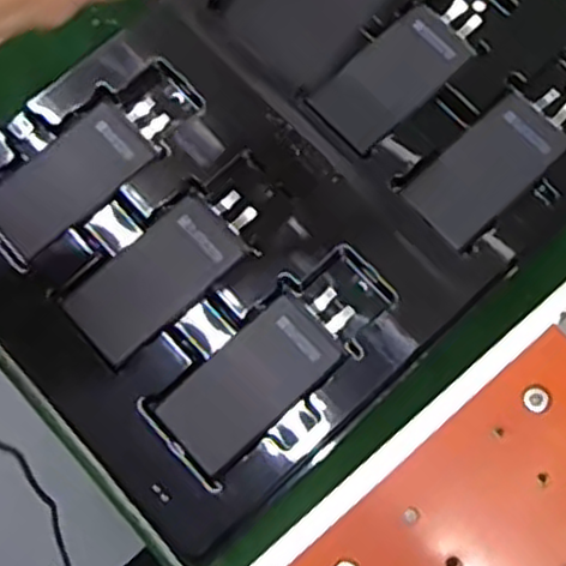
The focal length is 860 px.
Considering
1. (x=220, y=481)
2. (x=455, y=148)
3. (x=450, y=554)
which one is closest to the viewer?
(x=450, y=554)

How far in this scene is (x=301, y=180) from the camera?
1.845ft

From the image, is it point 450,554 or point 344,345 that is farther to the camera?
point 344,345

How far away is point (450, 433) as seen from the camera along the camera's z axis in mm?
285

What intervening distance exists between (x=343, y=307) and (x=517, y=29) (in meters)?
0.17

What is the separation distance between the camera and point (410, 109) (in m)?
0.43

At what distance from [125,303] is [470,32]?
228 millimetres

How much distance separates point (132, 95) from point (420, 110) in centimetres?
14.9

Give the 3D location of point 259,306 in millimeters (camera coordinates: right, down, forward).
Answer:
(-11, 11, 410)

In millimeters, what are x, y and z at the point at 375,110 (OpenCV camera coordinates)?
(47, -88, 435)

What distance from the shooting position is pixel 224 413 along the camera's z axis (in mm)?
399

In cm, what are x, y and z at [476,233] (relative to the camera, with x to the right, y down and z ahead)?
(9.4, -2.4, 41.2)

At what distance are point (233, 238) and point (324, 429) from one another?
0.10 metres

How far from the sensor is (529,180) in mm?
419

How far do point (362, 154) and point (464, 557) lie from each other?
21.8 cm

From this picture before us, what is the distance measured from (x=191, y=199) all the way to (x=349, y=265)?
0.09 meters

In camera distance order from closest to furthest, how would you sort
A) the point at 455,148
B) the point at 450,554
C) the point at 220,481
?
the point at 450,554
the point at 220,481
the point at 455,148

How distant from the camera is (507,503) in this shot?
279 mm

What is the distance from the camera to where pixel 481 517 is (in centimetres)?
27.8

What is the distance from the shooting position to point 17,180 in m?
0.44

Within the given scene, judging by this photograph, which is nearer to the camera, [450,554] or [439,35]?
[450,554]

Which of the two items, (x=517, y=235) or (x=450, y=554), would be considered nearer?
(x=450, y=554)

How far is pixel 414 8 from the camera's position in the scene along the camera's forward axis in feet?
1.48
